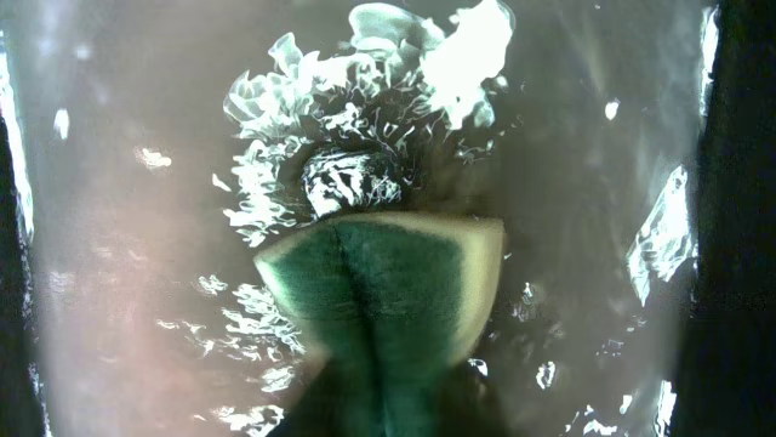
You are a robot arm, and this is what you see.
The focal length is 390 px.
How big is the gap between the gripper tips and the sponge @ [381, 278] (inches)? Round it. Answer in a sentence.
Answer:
The distance separating the sponge @ [381, 278] from the fingertips is 1 inch.
